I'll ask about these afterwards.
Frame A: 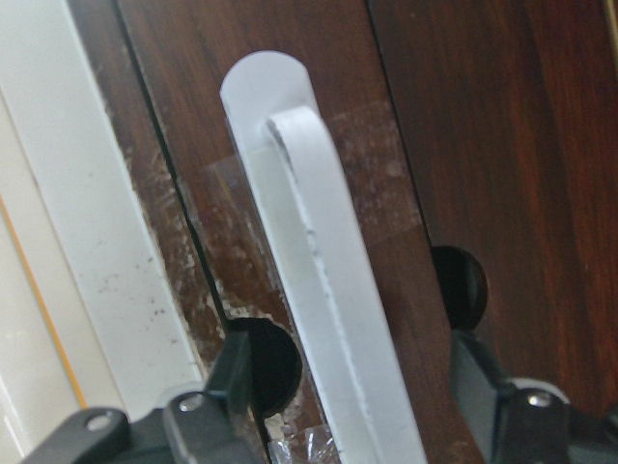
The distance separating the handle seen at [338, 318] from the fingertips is 3.7 centimetres.
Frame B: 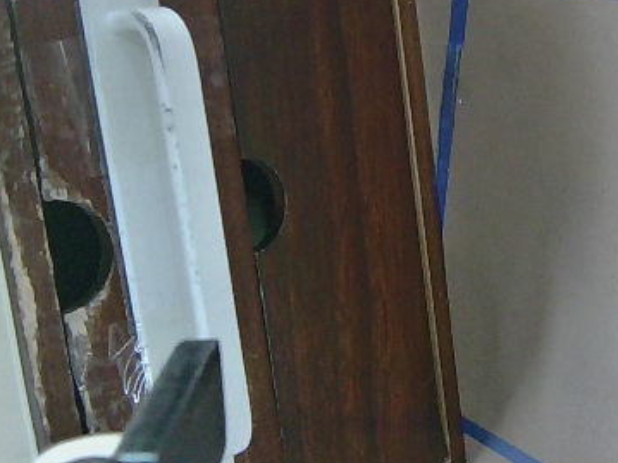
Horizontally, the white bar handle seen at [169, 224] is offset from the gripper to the left.
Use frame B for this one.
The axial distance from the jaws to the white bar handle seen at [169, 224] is 11.9 centimetres.
